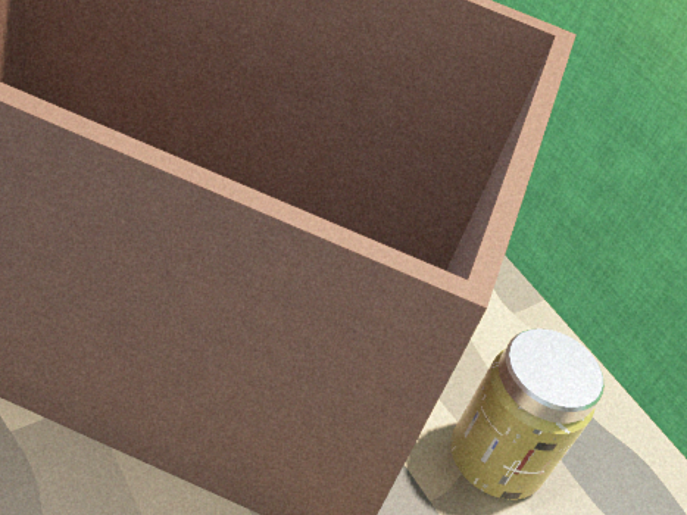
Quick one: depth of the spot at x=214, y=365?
47.5 cm
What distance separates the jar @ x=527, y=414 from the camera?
54.1 cm
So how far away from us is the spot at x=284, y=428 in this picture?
48.9 cm
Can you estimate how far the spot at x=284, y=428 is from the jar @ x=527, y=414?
14.6 cm
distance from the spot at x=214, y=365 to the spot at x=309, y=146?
25.4 cm
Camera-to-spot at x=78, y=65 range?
70.9 cm
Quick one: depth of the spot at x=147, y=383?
50.3 cm
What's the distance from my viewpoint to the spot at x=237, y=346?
46.0 cm
